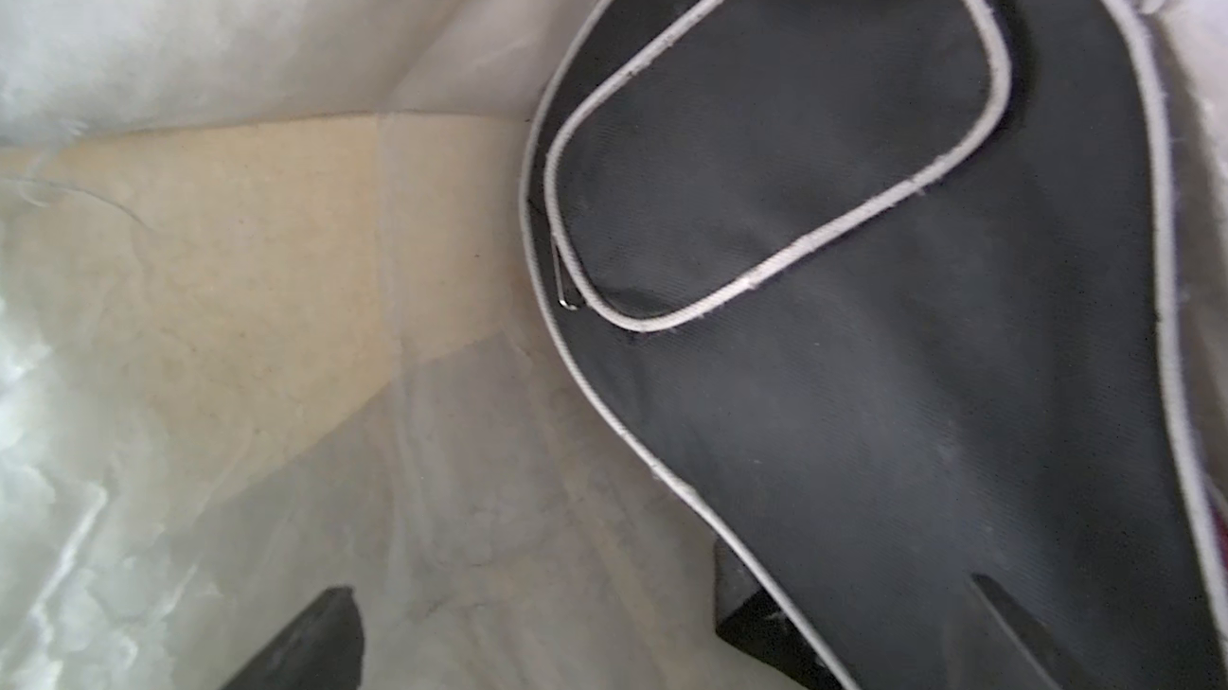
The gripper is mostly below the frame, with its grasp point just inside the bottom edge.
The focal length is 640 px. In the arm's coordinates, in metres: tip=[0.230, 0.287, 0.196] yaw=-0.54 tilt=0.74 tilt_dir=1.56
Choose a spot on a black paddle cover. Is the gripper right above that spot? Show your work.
Black paddle cover: at (853, 282)
Going straight down, the gripper lands at: (790, 504)
Offset right in the image: about 0.023 m
Offset up in the image: about 0.064 m
Image right, in the arm's axes = (cos(yaw), sin(yaw)) = (cos(-0.54), sin(-0.54)) = (0.858, -0.514)
Image up, in the arm's axes = (-sin(yaw), cos(yaw)) = (0.514, 0.858)
Move = offset right * image right + offset up * image up = 0.023 * (0.858, -0.514) + 0.064 * (0.514, 0.858) = (0.053, 0.043) m
Goal = tip + move = (0.230, 0.287) + (0.053, 0.043) = (0.283, 0.330) m
Distance to move = sqrt(0.053^2 + 0.043^2) = 0.068 m
Lined up (within 0.02 m)? 0.068 >= 0.02, so no
